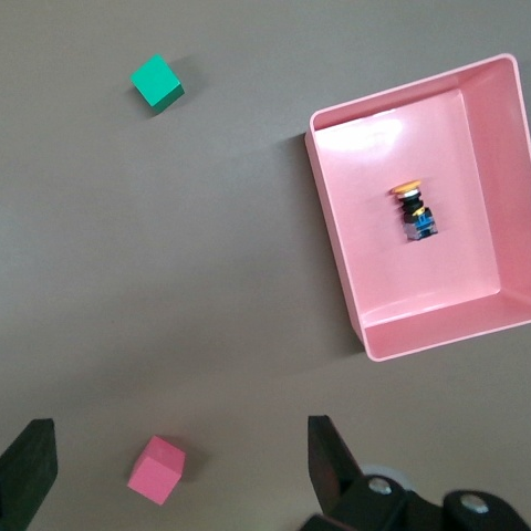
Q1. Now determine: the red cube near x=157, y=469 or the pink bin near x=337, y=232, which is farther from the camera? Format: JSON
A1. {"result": "red cube"}

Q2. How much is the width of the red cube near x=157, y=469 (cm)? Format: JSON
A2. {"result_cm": 6.7}

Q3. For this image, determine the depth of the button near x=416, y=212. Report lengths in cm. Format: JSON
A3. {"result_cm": 57.6}

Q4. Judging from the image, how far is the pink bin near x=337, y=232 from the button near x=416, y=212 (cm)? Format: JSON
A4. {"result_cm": 13.1}

